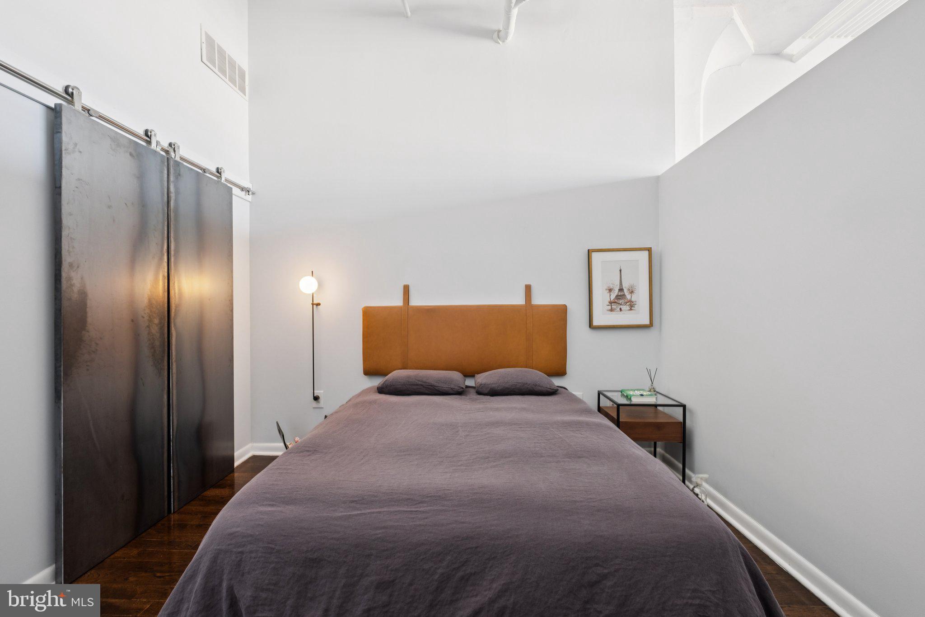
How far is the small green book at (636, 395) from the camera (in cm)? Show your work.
Edge pixels: (620, 394), (656, 395)
Real size ≈ 26.5 cm
Size in pixels = sqrt((656 - 620)^2 + (395 - 394)^2) = 36 px
Focal length ≈ 390 px
Depth = focal length * real size / size in pixels = 390 * 26.5 / 36 = 287.1 cm
